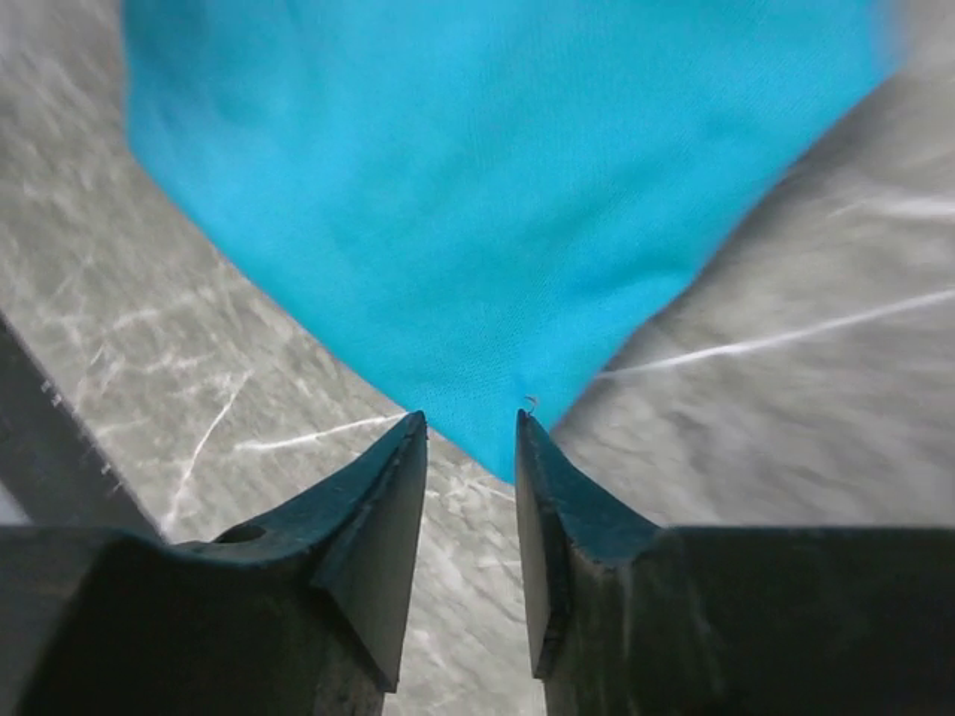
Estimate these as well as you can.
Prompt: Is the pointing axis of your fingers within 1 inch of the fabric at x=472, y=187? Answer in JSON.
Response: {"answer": true}

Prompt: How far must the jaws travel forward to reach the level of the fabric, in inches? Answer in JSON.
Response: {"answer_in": 3.3}

